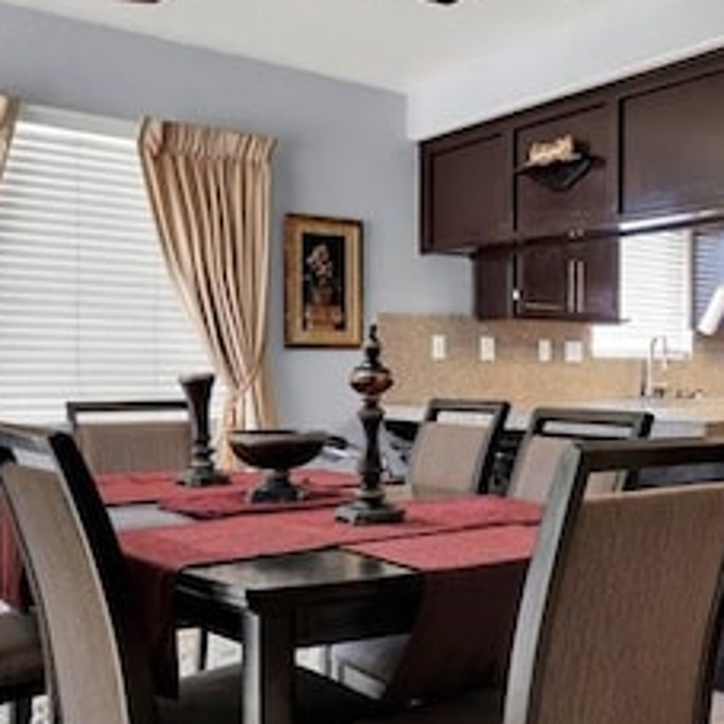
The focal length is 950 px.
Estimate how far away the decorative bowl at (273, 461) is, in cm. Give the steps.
Edges: (229, 442), (328, 442)
Physical size ≈ 22.5 cm
Size in the image = 328 − 229 = 99 px
Distance from the camera = focal length × physical size / size in the image = 950 × 22.5 / 99 = 215.9 cm
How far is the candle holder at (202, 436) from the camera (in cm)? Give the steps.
Edges: (192, 373), (206, 487)
Physical size ≈ 32.8 cm
Size in the image = √((206 − 192)² + (487 − 373)²) = 115 px
Distance from the camera = focal length × physical size / size in the image = 950 × 32.8 / 115 = 271.0 cm
